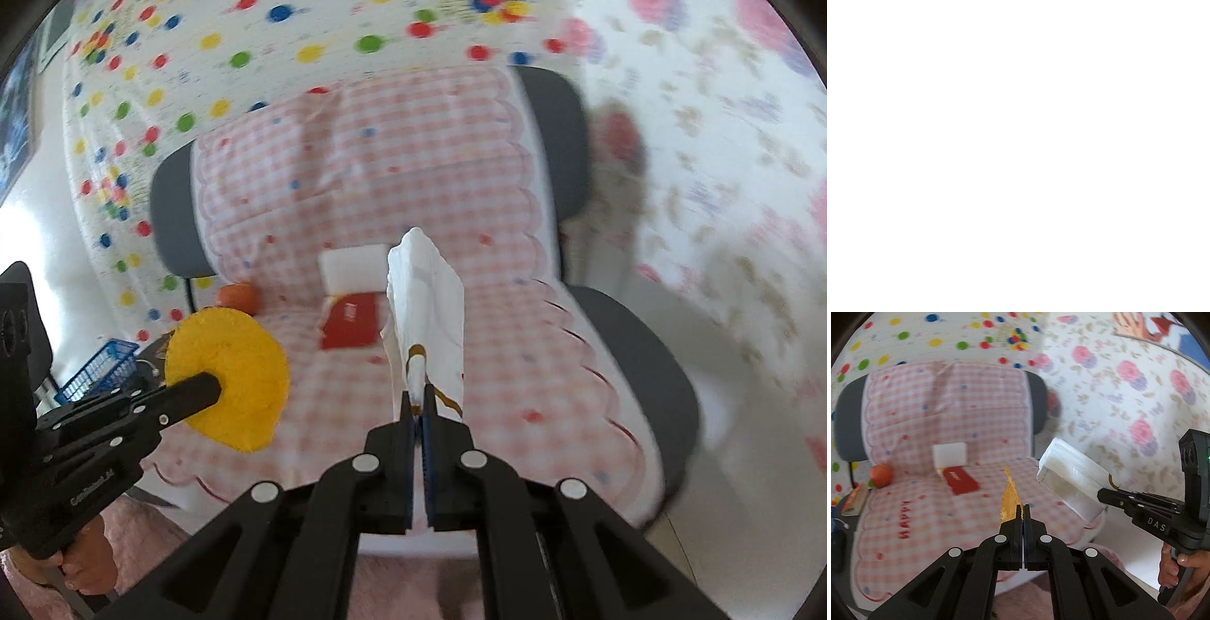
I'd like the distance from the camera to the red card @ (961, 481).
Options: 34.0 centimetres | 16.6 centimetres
34.0 centimetres
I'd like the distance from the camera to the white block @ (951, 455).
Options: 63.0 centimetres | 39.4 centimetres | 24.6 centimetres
39.4 centimetres
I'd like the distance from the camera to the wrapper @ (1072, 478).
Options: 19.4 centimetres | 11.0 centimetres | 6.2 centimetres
19.4 centimetres
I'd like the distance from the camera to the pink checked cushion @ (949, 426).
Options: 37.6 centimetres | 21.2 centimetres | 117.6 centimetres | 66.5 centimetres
37.6 centimetres
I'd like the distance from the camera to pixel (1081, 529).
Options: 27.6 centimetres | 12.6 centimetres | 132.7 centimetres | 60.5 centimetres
27.6 centimetres
